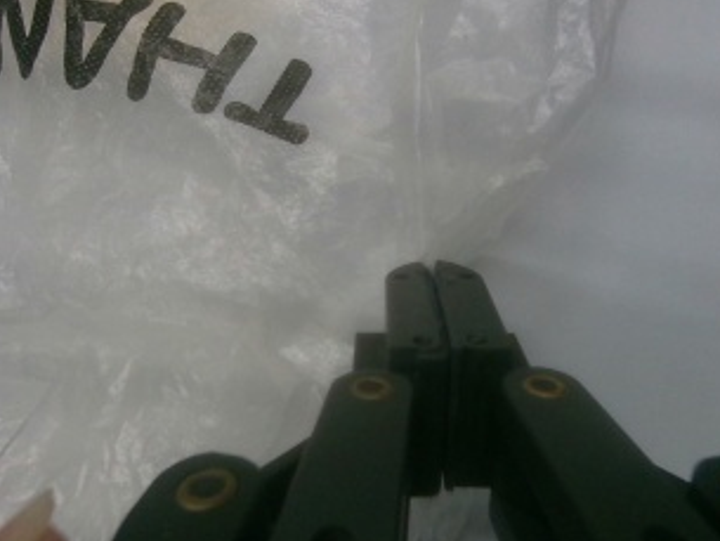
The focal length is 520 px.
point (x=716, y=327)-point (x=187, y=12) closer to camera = Point (x=716, y=327).
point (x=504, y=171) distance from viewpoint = 118 millimetres.
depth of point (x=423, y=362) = 78 millimetres.
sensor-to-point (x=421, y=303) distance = 92 millimetres.
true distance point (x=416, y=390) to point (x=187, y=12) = 141 millimetres.
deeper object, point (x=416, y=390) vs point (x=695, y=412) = Point (x=695, y=412).
